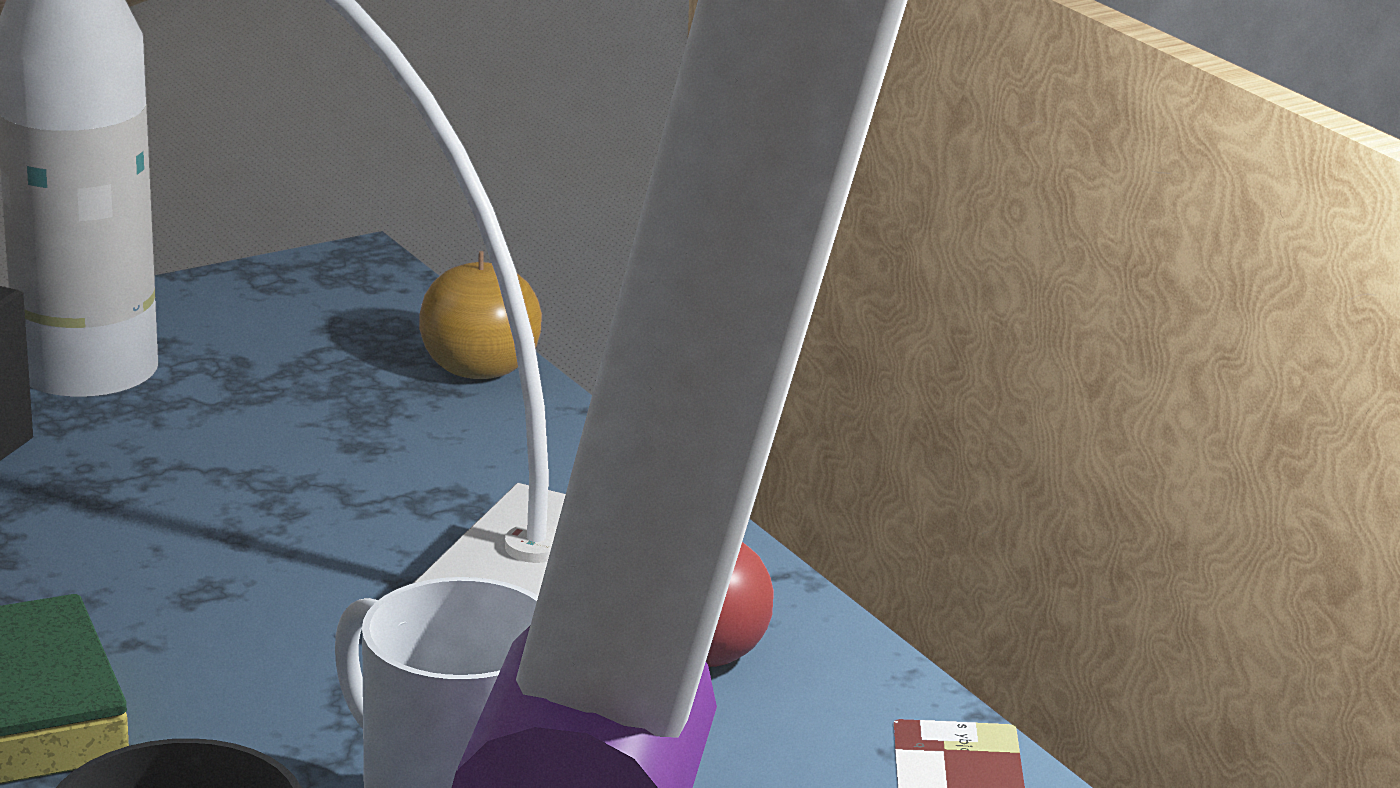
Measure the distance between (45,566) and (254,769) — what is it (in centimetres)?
34.0

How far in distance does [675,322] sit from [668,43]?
375.8cm

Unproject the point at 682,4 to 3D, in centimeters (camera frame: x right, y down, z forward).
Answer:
(-2.9, -65.4, 476.5)

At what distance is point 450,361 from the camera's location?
4.971 feet

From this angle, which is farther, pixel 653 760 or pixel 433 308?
pixel 433 308

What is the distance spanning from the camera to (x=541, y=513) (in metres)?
1.30

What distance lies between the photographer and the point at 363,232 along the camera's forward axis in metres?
3.84

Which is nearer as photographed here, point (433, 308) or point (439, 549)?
point (439, 549)

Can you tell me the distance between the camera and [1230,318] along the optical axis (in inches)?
55.47

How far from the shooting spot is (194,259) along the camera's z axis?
3737 mm

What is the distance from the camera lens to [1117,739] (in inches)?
61.44

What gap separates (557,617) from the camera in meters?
0.93

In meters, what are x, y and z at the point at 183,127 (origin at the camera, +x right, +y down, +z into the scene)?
(-0.758, -0.391, 4.161)

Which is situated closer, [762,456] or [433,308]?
[762,456]

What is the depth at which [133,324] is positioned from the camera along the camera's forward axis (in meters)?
1.50

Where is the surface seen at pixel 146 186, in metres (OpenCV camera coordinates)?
(-0.289, -0.108, 1.483)

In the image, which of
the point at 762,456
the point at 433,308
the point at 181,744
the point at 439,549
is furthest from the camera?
the point at 433,308

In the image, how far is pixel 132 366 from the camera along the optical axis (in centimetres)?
150.8

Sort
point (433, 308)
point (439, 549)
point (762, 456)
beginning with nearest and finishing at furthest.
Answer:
point (762, 456) → point (439, 549) → point (433, 308)

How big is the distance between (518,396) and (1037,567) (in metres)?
0.31

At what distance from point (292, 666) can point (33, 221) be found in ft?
1.07

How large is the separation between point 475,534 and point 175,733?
0.580ft

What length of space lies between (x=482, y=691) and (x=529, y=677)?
0.15 metres
